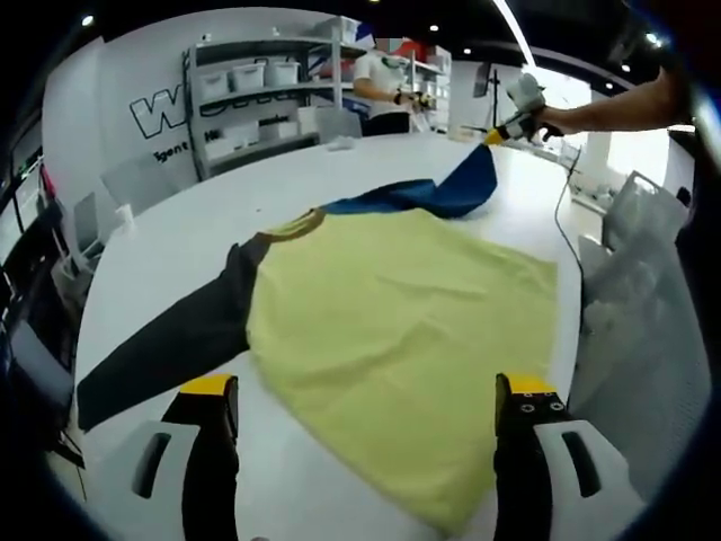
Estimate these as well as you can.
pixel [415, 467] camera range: 12.4 cm
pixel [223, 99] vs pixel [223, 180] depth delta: 60.5 cm
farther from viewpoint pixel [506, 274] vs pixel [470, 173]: pixel [470, 173]
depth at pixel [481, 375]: 17.8 cm
